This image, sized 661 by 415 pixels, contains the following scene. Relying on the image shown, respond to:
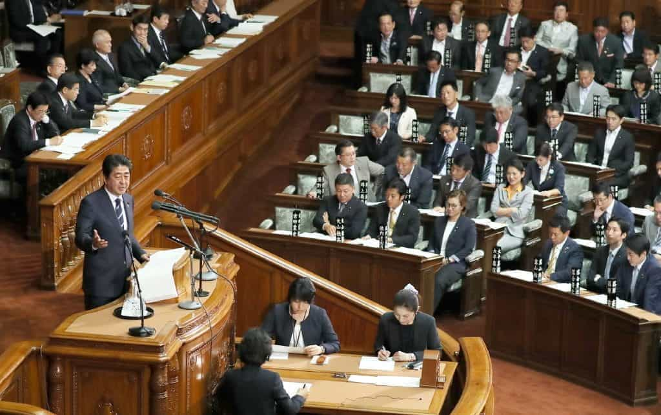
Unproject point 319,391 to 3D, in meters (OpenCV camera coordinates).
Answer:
(-0.05, 0.85, 11.01)

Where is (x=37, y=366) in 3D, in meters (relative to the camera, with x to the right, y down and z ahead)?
(-1.20, 0.65, 9.72)

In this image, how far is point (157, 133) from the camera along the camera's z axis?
52.0ft

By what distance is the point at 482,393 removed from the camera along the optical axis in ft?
33.7

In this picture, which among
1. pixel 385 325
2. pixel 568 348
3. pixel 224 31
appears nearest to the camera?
pixel 385 325

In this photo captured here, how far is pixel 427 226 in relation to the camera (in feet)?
54.8

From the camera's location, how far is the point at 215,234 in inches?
571

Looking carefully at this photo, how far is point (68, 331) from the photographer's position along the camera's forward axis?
368 inches

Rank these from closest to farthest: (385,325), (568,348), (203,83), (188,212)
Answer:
(188,212) → (385,325) → (568,348) → (203,83)

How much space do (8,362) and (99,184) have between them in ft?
13.1

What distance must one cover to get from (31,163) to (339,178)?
322 cm

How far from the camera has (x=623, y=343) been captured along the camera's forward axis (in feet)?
46.6

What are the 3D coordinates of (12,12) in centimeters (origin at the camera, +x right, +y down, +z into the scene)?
(-285, -175, 2134)

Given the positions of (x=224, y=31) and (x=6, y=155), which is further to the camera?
(x=224, y=31)

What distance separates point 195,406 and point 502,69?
1080 centimetres

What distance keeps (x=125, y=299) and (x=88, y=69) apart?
7333 mm

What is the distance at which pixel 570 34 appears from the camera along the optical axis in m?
21.8

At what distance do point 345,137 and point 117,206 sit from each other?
827 centimetres

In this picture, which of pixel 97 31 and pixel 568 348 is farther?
pixel 97 31

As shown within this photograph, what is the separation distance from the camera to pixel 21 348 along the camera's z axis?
31.6 ft

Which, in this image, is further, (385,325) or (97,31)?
(97,31)

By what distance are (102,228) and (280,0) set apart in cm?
1168

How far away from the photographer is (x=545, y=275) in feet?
50.5
